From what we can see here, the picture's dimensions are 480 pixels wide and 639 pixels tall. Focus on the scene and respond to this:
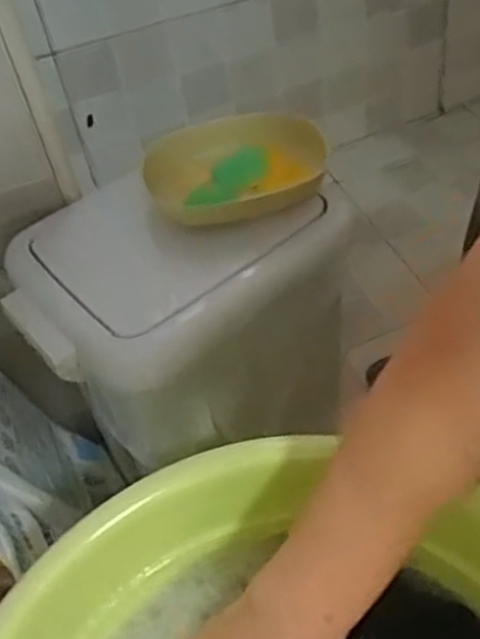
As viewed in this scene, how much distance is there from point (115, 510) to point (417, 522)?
0.184m

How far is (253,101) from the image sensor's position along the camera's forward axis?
1.037 m

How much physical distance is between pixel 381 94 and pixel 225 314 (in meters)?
0.725

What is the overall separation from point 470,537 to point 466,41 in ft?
3.105

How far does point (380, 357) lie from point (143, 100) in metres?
0.501

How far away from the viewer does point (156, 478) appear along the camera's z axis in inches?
18.34

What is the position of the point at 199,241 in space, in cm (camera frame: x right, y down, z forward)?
(-3.1, -6.1, 56.3)

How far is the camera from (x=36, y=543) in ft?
1.915

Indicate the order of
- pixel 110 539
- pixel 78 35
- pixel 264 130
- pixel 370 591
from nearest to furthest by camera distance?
pixel 370 591
pixel 110 539
pixel 264 130
pixel 78 35

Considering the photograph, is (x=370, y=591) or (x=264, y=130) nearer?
(x=370, y=591)

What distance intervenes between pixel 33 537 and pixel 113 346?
0.171 meters

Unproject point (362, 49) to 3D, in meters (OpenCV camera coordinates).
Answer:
(0.185, -0.410, 1.058)

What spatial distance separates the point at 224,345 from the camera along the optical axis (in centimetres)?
55.3

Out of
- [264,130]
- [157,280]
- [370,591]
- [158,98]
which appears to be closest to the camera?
[370,591]

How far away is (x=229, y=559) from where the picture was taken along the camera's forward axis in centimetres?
49.8

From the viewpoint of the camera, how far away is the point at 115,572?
0.469 metres

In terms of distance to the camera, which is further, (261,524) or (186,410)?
(186,410)

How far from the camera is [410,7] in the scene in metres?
1.058

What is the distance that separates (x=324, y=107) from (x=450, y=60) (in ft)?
0.819

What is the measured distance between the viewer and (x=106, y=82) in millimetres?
983

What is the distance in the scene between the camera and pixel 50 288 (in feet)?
1.836

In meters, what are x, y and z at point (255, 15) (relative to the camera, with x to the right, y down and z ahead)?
(0.022, -0.442, 1.017)
